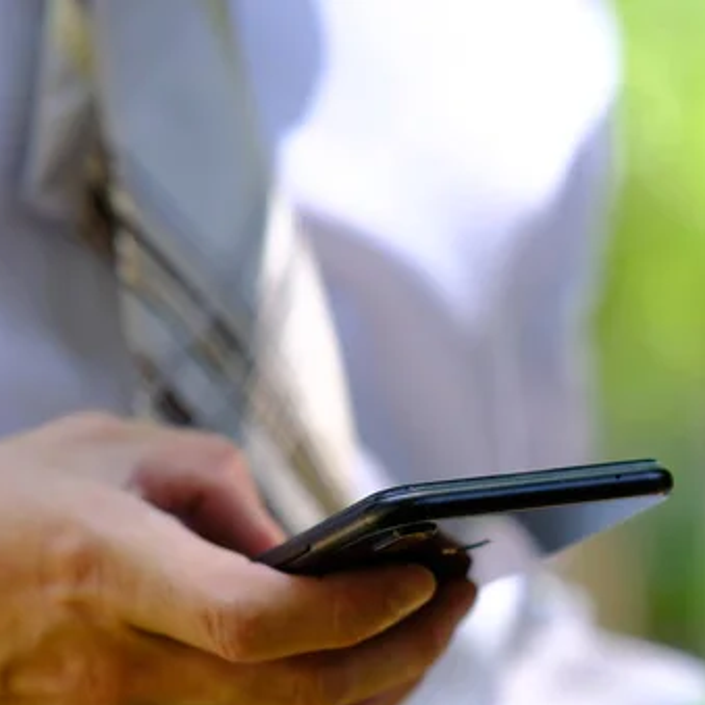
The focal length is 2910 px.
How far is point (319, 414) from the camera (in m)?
1.010
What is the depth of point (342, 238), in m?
1.096
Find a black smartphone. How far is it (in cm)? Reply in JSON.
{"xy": [475, 518], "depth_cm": 73.7}
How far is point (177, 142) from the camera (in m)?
0.987
